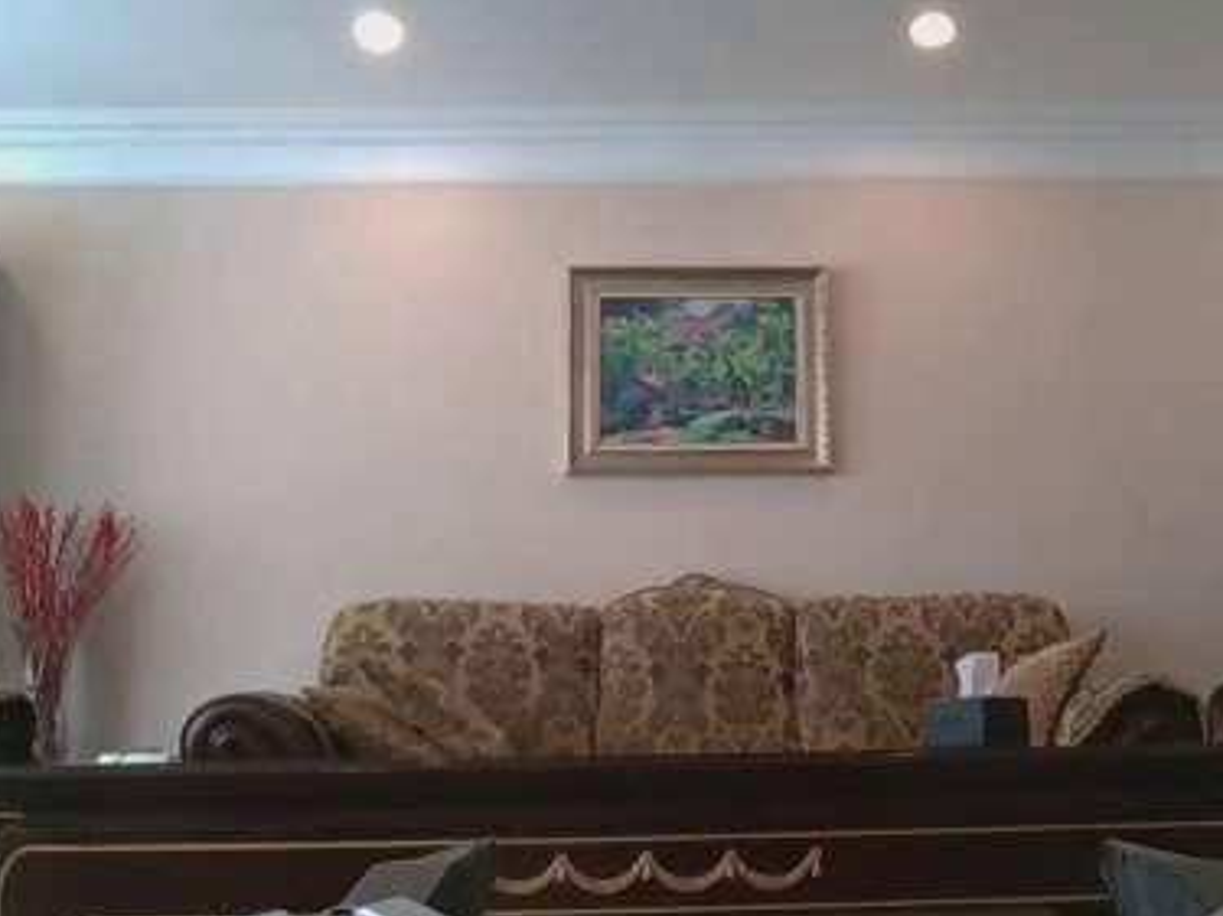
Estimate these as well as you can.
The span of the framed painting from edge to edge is 0.77m.
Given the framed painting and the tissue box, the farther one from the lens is the framed painting.
